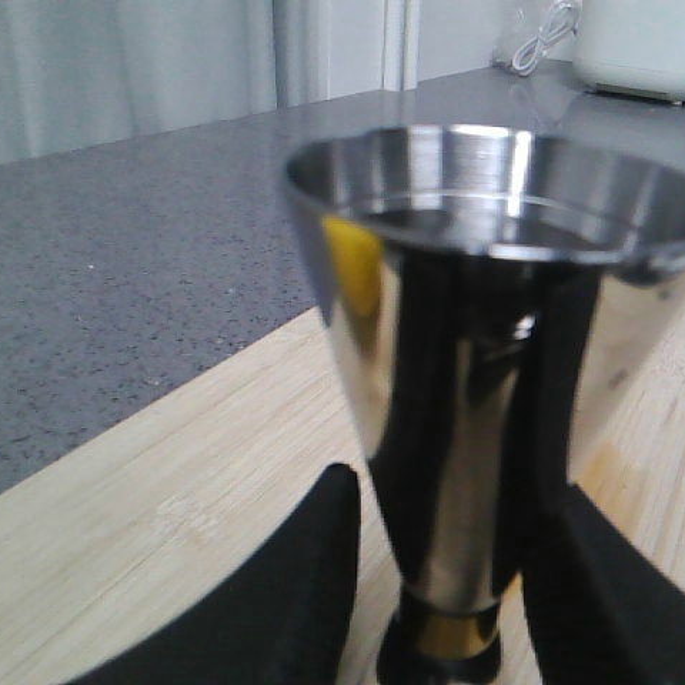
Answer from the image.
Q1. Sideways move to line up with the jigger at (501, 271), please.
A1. right 0.004 metres

